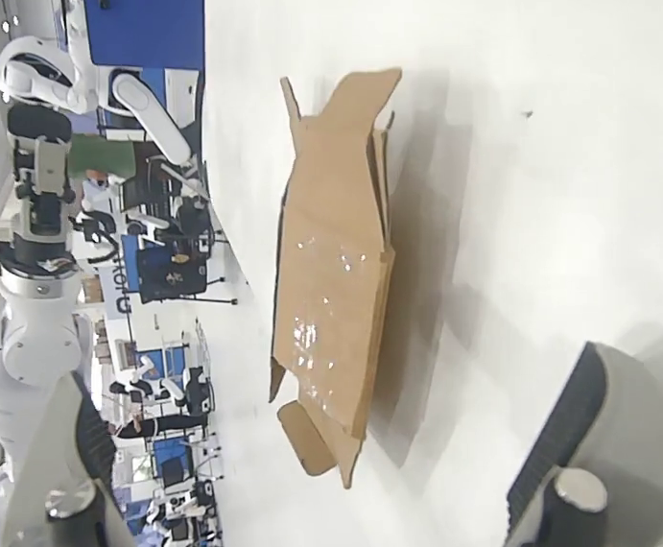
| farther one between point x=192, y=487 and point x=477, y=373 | point x=192, y=487 |
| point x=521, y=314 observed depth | 14.3cm |
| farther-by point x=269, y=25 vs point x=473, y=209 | 18.8cm |
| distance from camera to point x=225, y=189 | 51.2cm |
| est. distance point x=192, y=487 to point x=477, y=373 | 491.2cm |
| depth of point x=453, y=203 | 17.1cm |
